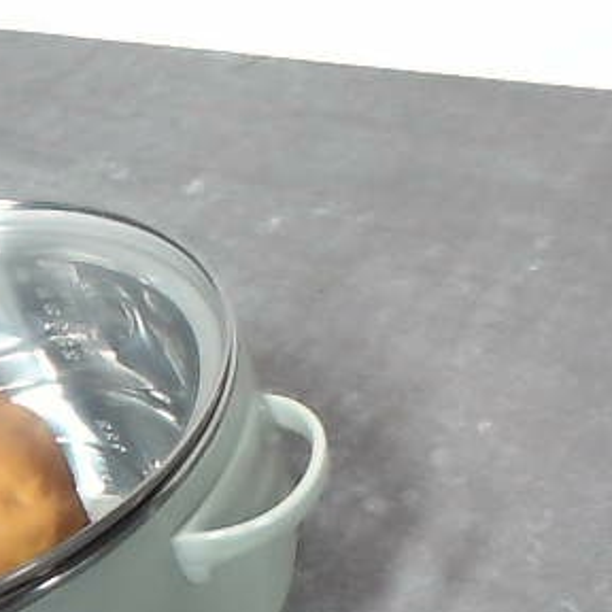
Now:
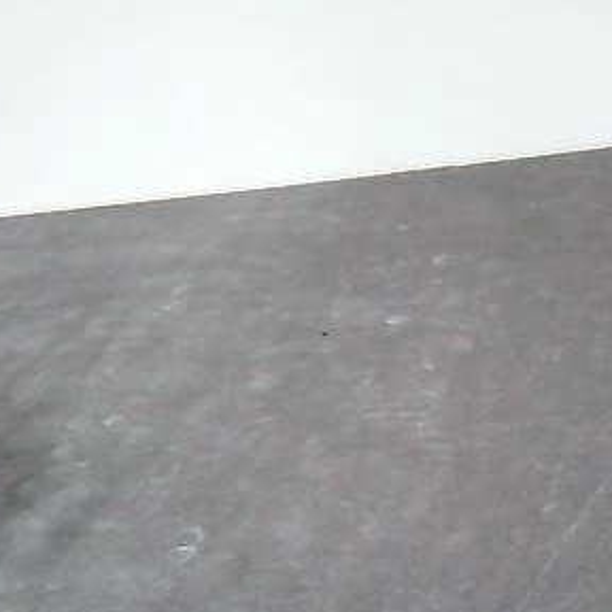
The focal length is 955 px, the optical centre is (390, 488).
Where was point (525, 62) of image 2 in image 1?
out of view
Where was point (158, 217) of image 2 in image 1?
[514, 113]
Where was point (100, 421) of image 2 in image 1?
[474, 424]
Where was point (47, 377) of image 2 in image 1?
[417, 342]
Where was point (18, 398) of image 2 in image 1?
[392, 365]
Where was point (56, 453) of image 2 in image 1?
[435, 457]
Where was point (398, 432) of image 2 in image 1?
out of view
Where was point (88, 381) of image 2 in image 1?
[457, 361]
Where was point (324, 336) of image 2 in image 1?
out of view
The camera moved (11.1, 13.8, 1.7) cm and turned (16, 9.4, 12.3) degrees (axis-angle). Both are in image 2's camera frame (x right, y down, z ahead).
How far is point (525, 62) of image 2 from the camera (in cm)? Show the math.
Match in image 1: out of view, so can't triangulate
Depth ≈ 69.7 cm
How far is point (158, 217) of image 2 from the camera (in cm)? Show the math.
Match in image 1: (514, 113)
Lens distortion: small
Without the rotation = (514, 113) rotated by (-16, -9.4, -12.3) degrees = (304, 396)
Shift in y = 396 - 217 = 179 px
Pixels from centre = 396 - 488 = -92 px
Depth = (focal length · move down - pixels from centre · move ahead) / shift = (955 · 13.8 - (-92) · 1.7) / 179 = (13179 - (-156.4)) / 179 = 13335.4 / 179 = 74.5 cm
